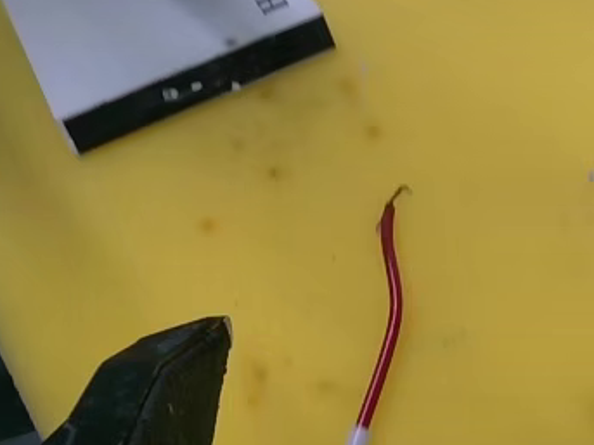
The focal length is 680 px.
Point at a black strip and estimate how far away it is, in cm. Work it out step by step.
Position in the image: (141, 108)
Opposite edges: (72, 137), (328, 31)
Size in pixels = √((328 − 72)² + (137 − 31)²) = 277 px
Actual size ≈ 8.4 cm
Distance = focal length × actual size ÷ size in pixels = 680 × 8.4 ÷ 277 = 20.6 cm
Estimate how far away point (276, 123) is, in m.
0.202
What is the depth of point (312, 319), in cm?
17.2
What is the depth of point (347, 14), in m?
0.224
